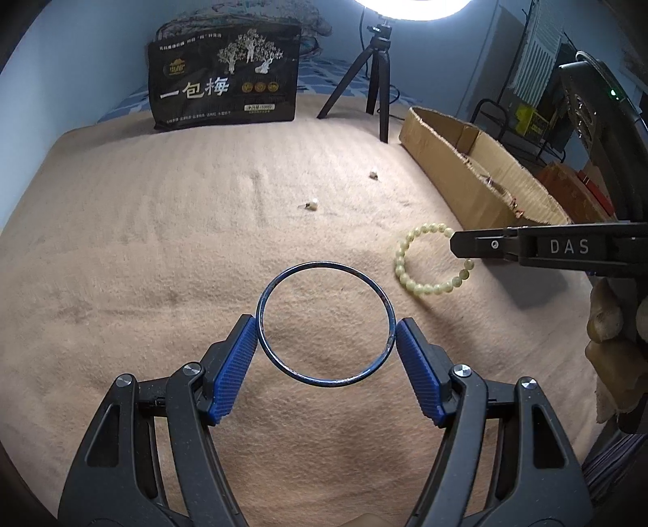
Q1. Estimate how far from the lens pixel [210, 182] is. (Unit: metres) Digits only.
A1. 0.230

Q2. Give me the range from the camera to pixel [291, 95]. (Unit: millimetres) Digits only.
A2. 328

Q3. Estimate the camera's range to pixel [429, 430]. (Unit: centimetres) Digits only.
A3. 11.8

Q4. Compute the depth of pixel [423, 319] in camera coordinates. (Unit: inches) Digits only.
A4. 6.6

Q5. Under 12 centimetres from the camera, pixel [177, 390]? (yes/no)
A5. yes

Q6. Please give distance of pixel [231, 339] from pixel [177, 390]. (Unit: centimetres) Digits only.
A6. 3.4

